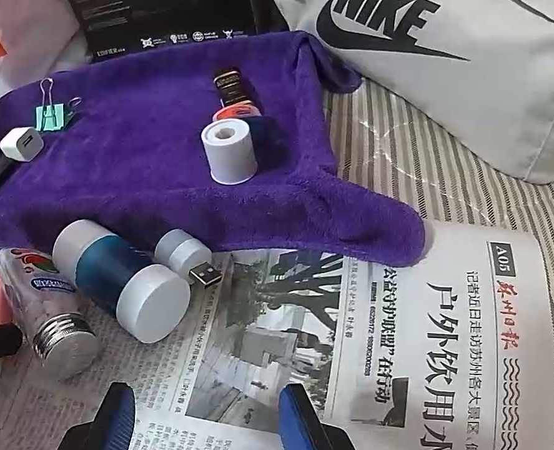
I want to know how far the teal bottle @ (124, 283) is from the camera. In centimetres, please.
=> ~16.1 centimetres
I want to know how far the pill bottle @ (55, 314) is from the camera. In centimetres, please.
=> ~15.8 centimetres
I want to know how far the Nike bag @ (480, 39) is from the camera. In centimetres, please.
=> ~19.7 centimetres
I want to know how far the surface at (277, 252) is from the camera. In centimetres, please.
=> ~20.7 centimetres
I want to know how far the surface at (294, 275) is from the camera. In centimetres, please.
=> ~19.6 centimetres
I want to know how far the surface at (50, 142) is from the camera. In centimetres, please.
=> ~30.9 centimetres
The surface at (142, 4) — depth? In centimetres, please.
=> ~36.3 centimetres
